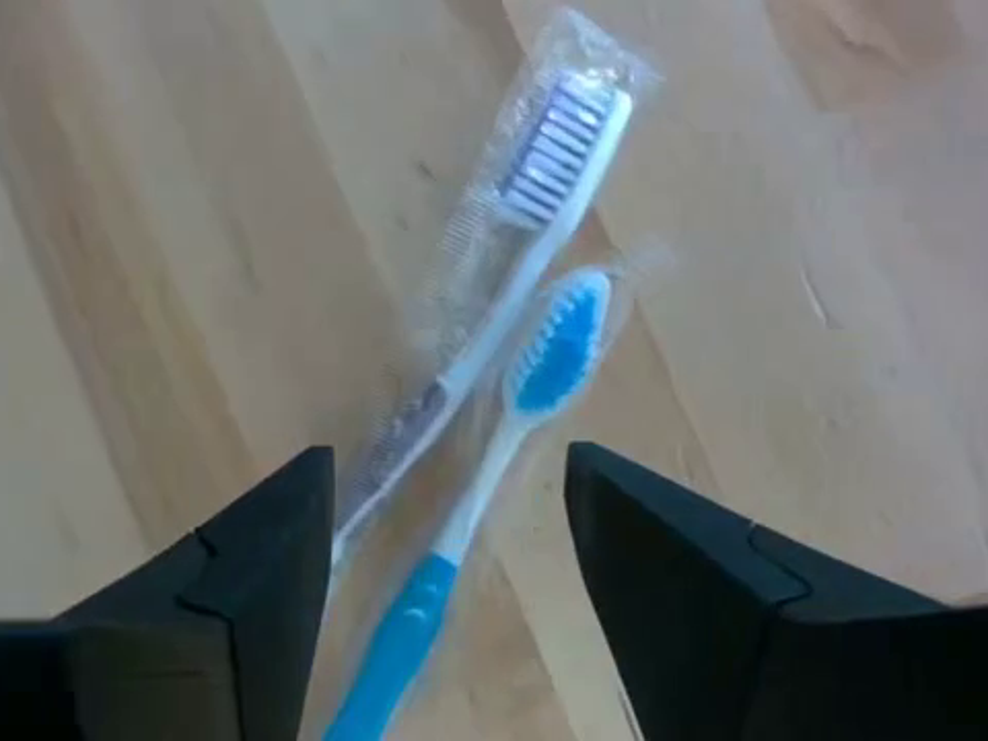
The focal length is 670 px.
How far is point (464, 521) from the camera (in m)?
0.136
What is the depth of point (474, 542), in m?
0.138
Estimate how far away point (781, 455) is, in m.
0.126
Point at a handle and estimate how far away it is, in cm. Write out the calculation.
Position in the image: (410, 624)
Edge pixels: (371, 642), (421, 667)
Size in the image = √((421 − 371)² + (667 − 642)²) = 56 px
Physical size ≈ 1.2 cm
Distance = focal length × physical size / size in the image = 670 × 1.2 / 56 = 14.4 cm
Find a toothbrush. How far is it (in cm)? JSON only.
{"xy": [552, 369], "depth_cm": 12.6}
